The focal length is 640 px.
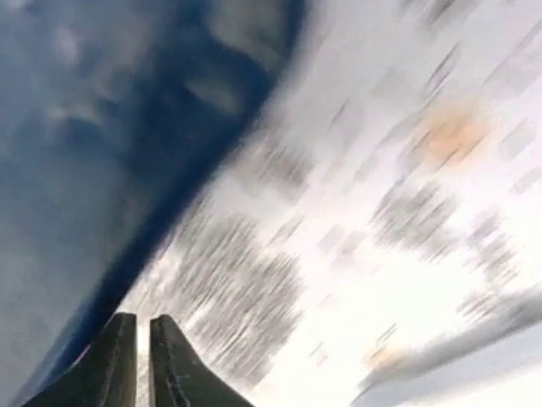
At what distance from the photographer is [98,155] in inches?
6.47

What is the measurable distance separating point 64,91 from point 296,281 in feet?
0.263

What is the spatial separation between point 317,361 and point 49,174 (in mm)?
94

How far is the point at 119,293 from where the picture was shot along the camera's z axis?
18.2 centimetres

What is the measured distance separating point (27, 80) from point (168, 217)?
51mm

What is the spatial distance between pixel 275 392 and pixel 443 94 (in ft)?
0.328

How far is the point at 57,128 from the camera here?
0.161m

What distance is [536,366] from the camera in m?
0.189

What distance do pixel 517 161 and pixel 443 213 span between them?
20 mm

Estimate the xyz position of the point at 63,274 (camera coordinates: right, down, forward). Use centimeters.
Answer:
(-6.0, 2.0, 17.9)

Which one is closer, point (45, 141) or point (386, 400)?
point (45, 141)

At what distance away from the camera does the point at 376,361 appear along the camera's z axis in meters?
0.192

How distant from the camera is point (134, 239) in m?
0.175

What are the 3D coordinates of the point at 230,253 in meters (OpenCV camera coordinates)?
(-0.011, 0.014, 0.177)

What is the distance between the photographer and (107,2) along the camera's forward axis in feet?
0.486

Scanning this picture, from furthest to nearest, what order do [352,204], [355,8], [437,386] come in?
1. [437,386]
2. [352,204]
3. [355,8]

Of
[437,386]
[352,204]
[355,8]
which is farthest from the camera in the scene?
[437,386]

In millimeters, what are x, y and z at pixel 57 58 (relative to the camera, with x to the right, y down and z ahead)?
(-53, -36, 154)

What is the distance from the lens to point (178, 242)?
0.578 ft

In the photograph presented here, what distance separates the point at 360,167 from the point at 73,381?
94 mm

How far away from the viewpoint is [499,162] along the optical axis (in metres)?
0.164

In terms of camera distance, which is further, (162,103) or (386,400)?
(386,400)
